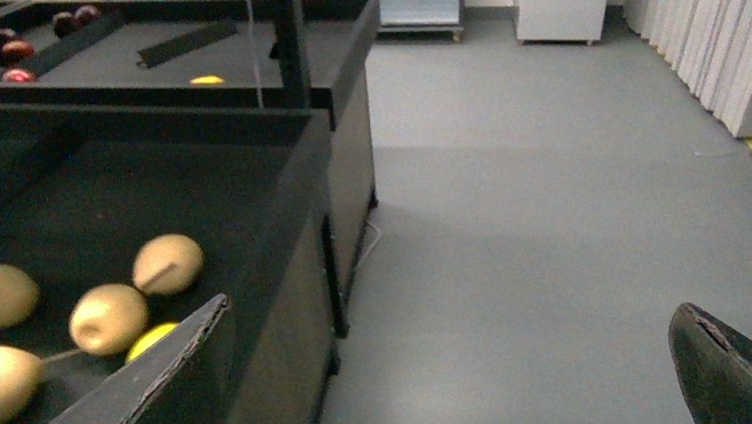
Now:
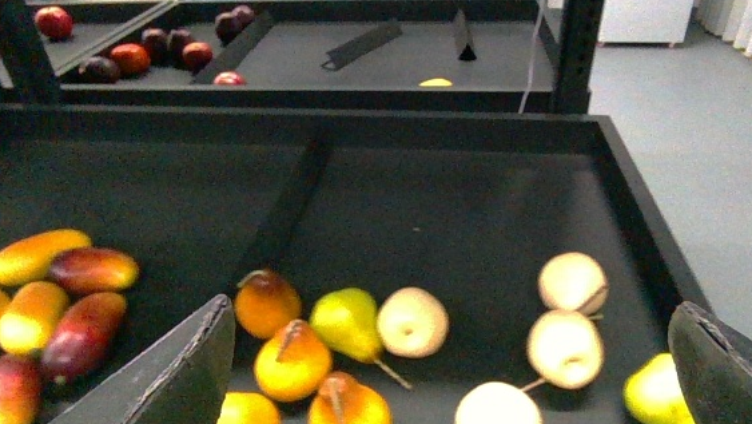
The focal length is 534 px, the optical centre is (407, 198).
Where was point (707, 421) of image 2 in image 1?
on the gripper
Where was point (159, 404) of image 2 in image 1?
on the gripper
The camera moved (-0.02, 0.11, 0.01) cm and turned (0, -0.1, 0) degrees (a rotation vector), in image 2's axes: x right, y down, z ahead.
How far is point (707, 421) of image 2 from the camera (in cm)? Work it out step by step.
Match in image 1: it moves with the camera, so can't triangulate
Depth ≈ 8.8 cm
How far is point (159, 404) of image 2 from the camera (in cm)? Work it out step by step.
Match in image 1: it moves with the camera, so can't triangulate
Depth ≈ 7.4 cm
